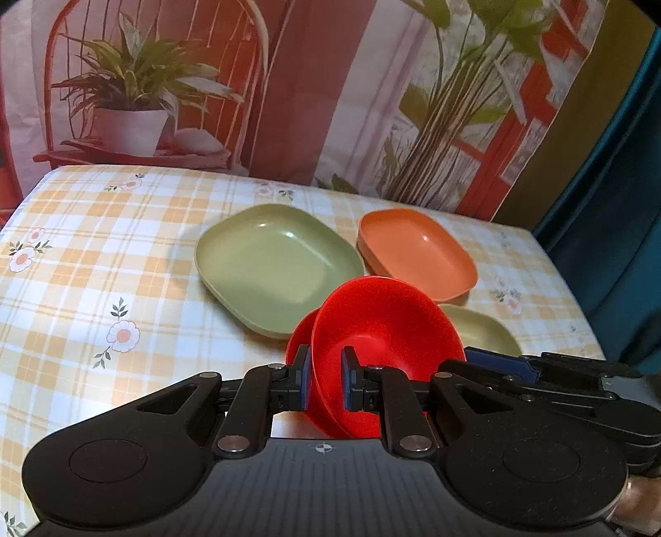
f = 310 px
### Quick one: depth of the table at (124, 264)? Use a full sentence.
The range from the camera to the table at (124, 264) is 259 mm.

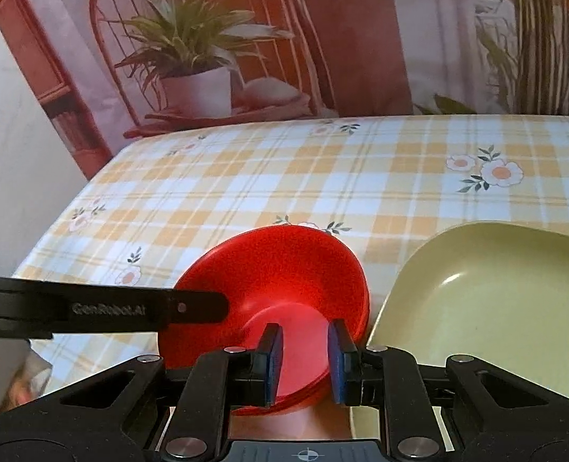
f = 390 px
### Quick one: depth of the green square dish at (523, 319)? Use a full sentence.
The range from the camera to the green square dish at (523, 319) is 193 mm.

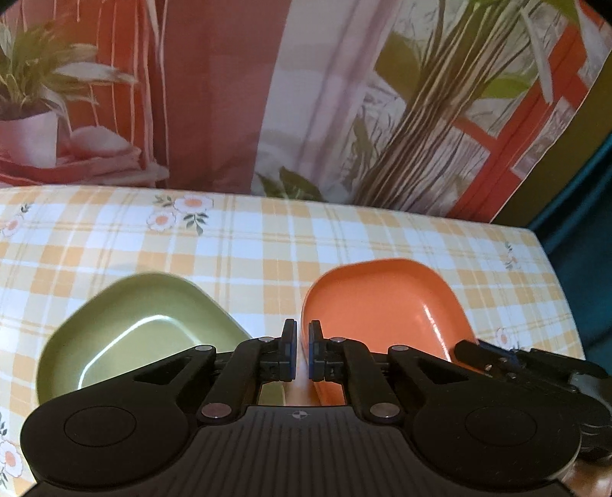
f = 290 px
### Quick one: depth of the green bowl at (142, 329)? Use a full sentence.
The range from the camera to the green bowl at (142, 329) is 171 mm.

